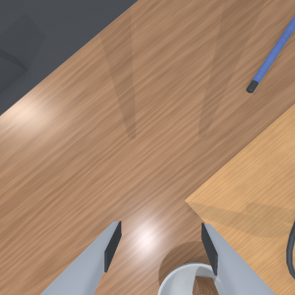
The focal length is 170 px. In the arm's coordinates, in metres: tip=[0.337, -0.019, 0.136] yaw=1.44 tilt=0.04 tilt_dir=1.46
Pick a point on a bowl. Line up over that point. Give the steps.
Bowl: pixel (187, 279)
Spot straight below the gripper: (159, 193)
Error right in the image ≈ 0.039 m
Error up in the image ≈ -0.115 m
Image right, in the arm's axes = (cos(yaw), sin(yaw)) = (cos(1.44), sin(1.44)) = (0.130, 0.991)
Image up, in the arm's axes = (-sin(yaw), cos(yaw)) = (-0.991, 0.130)
Move = error right × image right + error up × image up = 0.039 × (0.130, 0.991) + (-0.115) × (-0.991, 0.130) = (0.119, 0.024) m
Goal = tip + move = (0.337, -0.019) + (0.119, 0.024) = (0.456, 0.005) m
Length of the move = √(0.119² + 0.024²) = 0.121 m
Lined up to begin with (within 0.02 m)? 0.121 ≥ 0.02, so no
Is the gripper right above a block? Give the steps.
Block: pixel (204, 286)
Spot straight below the gripper: (159, 193)
Error right in the image ≈ 0.056 m
Error up in the image ≈ -0.109 m
Image right, in the arm's axes = (cos(yaw), sin(yaw)) = (cos(1.44), sin(1.44)) = (0.130, 0.991)
Image up, in the arm's axes = (-sin(yaw), cos(yaw)) = (-0.991, 0.130)
Move = error right × image right + error up × image up = 0.056 × (0.130, 0.991) + (-0.109) × (-0.991, 0.130) = (0.115, 0.041) m
Goal = tip + move = (0.337, -0.019) + (0.115, 0.041) = (0.452, 0.022) m
Length of the move = √(0.115² + 0.041²) = 0.122 m
Lined up (within 0.02 m)? 0.122 ≥ 0.02, so no
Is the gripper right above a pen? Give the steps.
Pen: pixel (276, 49)
Spot straight below the gripper: (159, 193)
Error right in the image ≈ 0.136 m
Error up in the image ≈ 0.177 m
Image right, in the arm's axes = (cos(yaw), sin(yaw)) = (cos(1.44), sin(1.44)) = (0.130, 0.991)
Image up, in the arm's axes = (-sin(yaw), cos(yaw)) = (-0.991, 0.130)
Move = error right × image right + error up × image up = 0.136 × (0.130, 0.991) + 0.177 × (-0.991, 0.130) = (-0.158, 0.158) m
Goal = tip + move = (0.337, -0.019) + (-0.158, 0.158) = (0.179, 0.139) m
Length of the move = √((-0.158)² + 0.158²) = 0.223 m
Lined up (within 0.02 m)? 0.223 ≥ 0.02, so no
